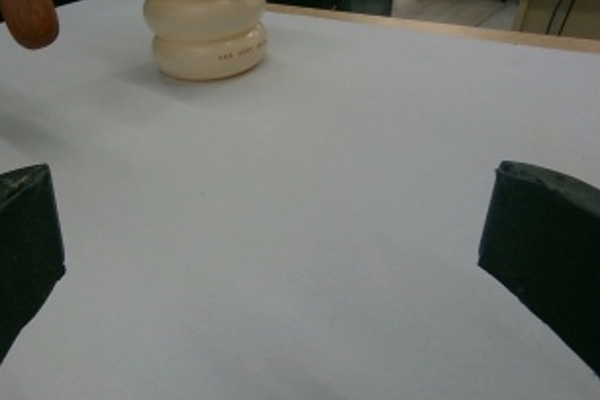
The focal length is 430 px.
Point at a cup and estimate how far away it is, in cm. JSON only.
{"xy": [206, 12], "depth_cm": 32.3}
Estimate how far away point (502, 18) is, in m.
2.529
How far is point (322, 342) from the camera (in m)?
0.154
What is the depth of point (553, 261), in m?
0.076
